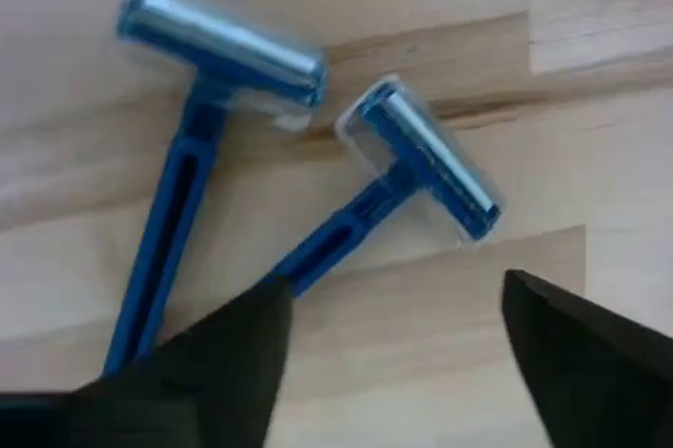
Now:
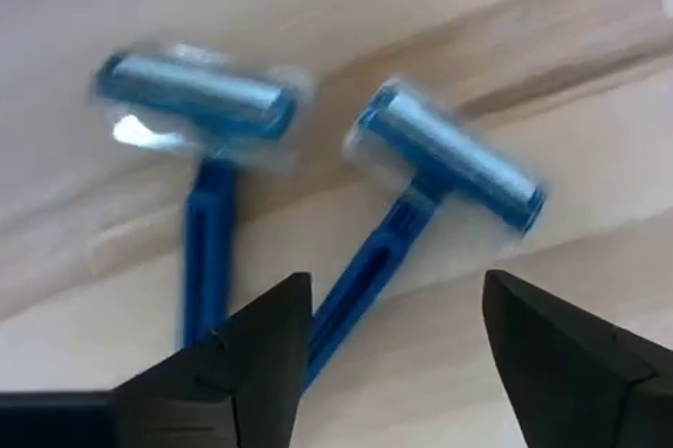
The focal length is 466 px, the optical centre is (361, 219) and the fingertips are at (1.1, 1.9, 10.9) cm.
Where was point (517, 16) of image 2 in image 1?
[407, 47]
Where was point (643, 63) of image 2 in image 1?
[507, 110]
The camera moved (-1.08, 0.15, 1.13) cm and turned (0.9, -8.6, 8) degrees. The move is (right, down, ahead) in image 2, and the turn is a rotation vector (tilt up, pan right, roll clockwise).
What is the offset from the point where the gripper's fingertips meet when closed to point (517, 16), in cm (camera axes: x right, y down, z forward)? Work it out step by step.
Match in image 1: (407, 47)
Lens distortion: small
With the camera's turn undone = (407, 47) rotated by (-0.9, 8.6, -8) degrees = (454, 42)
Shift in x = 454 - 517 = -63 px
Pixels from centre = 454 - 361 = 93 px
Depth = (focal length * move right - pixels from centre * move ahead) / shift = (466 * (-1.08) - 93 * 1.13) / (-63) = (-503.28 - 105.09) / (-63) = -608.37 / (-63) = 9.7 cm
Right of the camera = (x - centre x) * depth / focal length = (517 - 361) * 9.7 / 466 = 3.2 cm
Down from the camera = (y - centre y) * depth / focal length = (16 - 219) * 9.7 / 466 = -4.2 cm
Offset = (right, down, depth) - fingertips = (3.2, -4.2, 9.7) - (1.1, 1.9, 10.9) = (2.1, -6.1, -1.2) cm
Between the fingers? no
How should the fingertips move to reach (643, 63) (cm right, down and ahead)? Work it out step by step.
Match in image 1: (507, 110)
Lens distortion: small
With the camera's turn undone = (507, 110) rotated by (-0.9, 8.6, -8) degrees = (570, 86)
Shift in x = 570 - 643 = -73 px
Pixels from centre = 570 - 361 = 209 px
Depth = (focal length * move right - pixels from centre * move ahead) / shift = (466 * (-1.08) - 209 * 1.13) / (-73) = (-503.28 - 236.17) / (-73) = -739.45 / (-73) = 10.1 cm
Right of the camera = (x - centre x) * depth / focal length = (643 - 361) * 10.1 / 466 = 6.1 cm
Down from the camera = (y - centre y) * depth / focal length = (63 - 219) * 10.1 / 466 = -3.4 cm
Offset = (right, down, depth) - fingertips = (6.1, -3.4, 10.1) - (1.1, 1.9, 10.9) = (5.0, -5.3, -0.8) cm
Between the fingers? no
